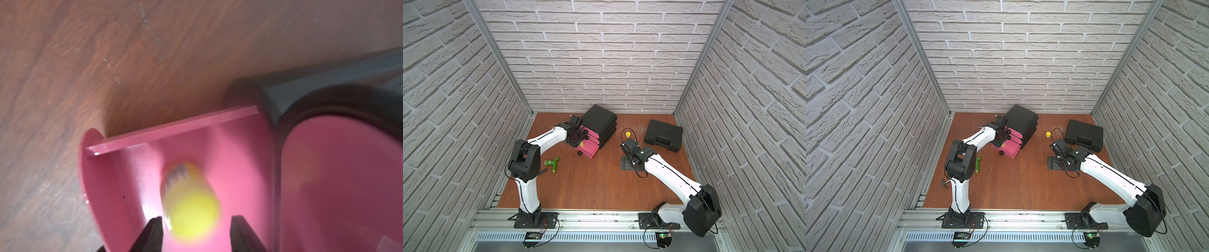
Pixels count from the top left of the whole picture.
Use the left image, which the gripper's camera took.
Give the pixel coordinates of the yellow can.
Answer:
(189, 206)

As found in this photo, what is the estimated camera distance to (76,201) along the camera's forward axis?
12.6 centimetres

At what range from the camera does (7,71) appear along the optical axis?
0.09 meters

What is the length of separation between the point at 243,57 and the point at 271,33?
0.03 metres

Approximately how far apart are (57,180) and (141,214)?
0.06 m

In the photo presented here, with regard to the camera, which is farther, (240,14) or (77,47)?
(240,14)

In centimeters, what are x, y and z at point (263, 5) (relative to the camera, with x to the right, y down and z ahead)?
(4.8, -8.8, 13.7)

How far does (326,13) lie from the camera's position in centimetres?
16.1

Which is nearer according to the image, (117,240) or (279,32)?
(117,240)

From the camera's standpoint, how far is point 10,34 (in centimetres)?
9.0

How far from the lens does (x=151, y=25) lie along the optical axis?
0.11 metres

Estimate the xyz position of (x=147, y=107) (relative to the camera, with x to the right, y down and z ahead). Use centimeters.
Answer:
(-3.9, -1.2, 12.6)

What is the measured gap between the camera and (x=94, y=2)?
0.10m

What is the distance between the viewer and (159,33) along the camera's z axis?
116 millimetres

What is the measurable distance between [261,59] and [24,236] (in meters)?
0.21

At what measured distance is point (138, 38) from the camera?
0.11 metres

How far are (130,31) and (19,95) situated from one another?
7.1 centimetres

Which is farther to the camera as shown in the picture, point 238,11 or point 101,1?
point 238,11
